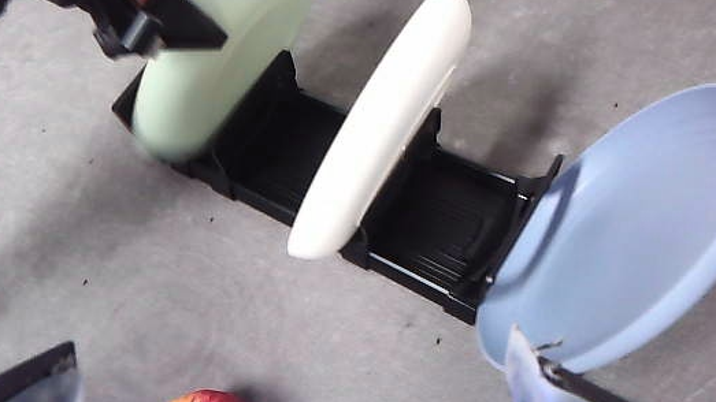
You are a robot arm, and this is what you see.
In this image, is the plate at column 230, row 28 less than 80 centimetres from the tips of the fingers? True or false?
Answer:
true
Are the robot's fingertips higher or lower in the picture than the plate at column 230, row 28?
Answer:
lower
